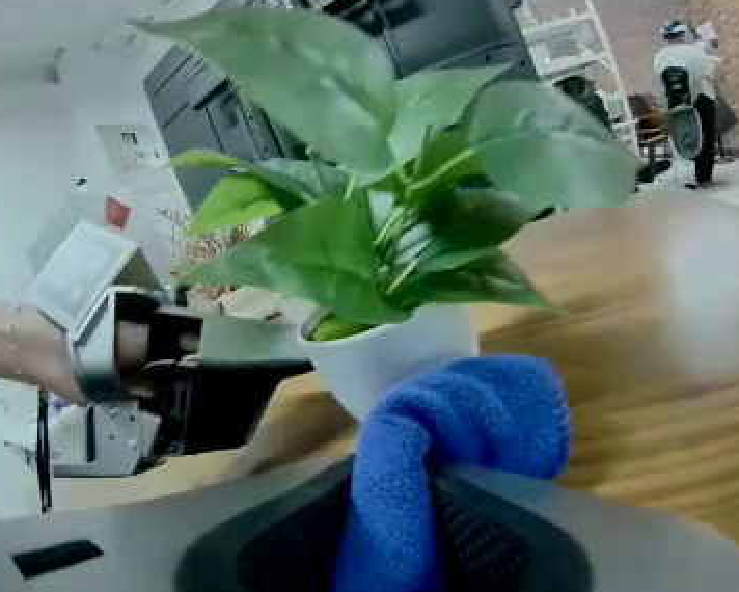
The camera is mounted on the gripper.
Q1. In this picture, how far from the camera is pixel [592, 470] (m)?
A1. 0.107 m

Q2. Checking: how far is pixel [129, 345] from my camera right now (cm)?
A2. 16.1 cm

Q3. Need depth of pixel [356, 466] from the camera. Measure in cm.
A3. 9.4 cm

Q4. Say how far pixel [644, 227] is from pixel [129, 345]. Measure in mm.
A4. 476 mm

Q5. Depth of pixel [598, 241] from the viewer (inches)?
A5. 11.6 in

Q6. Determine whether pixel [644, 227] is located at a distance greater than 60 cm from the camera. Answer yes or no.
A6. no

